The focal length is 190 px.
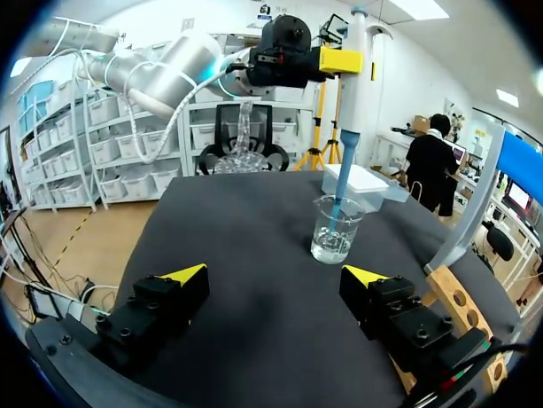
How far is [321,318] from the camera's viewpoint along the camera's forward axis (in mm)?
178

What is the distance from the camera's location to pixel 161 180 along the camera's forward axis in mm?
1604

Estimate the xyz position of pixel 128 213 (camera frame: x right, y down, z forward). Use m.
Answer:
(-1.491, 0.102, 1.538)

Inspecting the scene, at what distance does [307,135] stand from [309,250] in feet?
6.304

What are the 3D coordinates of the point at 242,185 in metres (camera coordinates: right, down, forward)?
(-0.072, -0.045, 0.456)

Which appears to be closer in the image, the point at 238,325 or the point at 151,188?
the point at 238,325

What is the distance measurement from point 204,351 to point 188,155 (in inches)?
65.18

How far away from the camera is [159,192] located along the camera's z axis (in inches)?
65.62

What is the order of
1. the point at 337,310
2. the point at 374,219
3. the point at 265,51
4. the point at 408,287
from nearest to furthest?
the point at 408,287 → the point at 265,51 → the point at 337,310 → the point at 374,219

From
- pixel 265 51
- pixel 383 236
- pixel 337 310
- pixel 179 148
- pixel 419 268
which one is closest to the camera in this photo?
pixel 265 51

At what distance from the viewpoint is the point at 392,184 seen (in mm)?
432

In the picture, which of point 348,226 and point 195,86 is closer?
point 348,226

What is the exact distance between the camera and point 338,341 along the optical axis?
151 millimetres

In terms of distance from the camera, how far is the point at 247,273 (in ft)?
0.769

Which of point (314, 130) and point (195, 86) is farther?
point (314, 130)

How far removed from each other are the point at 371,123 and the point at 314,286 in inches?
105.68

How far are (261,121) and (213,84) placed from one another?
1.119 metres

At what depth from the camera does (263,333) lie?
0.163 metres

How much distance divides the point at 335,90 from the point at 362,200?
6.906 feet

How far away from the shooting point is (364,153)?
240.0cm

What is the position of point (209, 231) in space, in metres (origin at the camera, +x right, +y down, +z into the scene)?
(-0.105, 0.046, 0.304)

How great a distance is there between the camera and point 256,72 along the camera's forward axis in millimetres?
217

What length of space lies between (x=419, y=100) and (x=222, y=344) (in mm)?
3711
